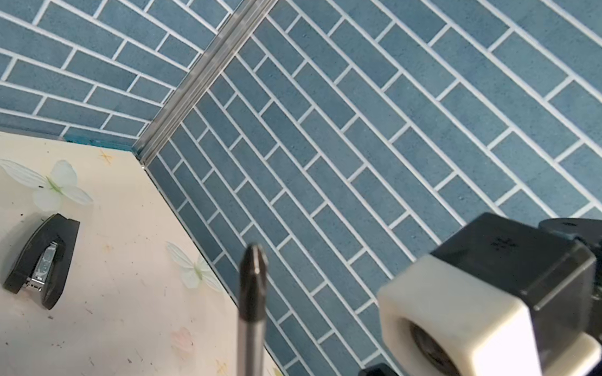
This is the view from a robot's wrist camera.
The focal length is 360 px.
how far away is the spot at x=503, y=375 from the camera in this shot ~8.5cm
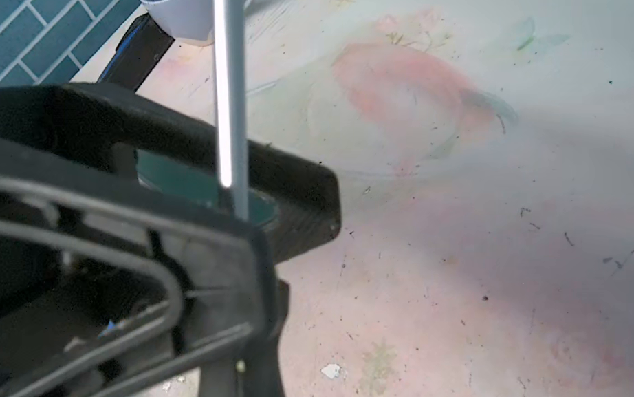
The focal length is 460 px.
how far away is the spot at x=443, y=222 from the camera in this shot ~35.0cm
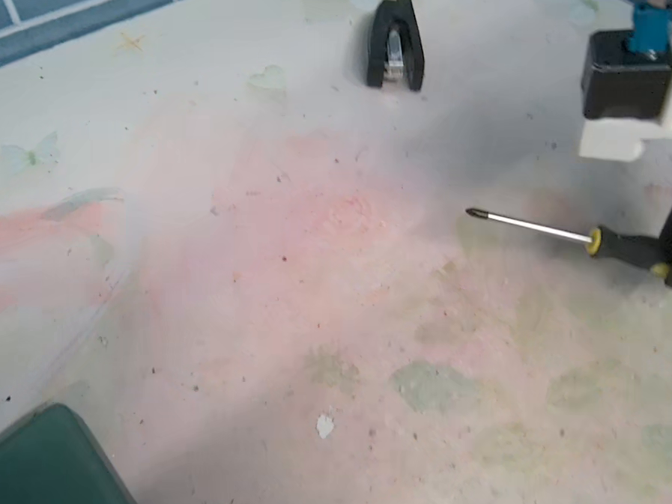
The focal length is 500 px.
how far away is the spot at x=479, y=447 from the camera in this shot ~27.0cm
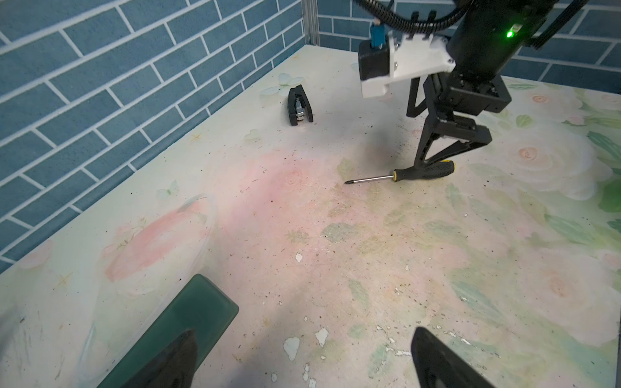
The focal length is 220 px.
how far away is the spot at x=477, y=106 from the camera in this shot ~22.6cm
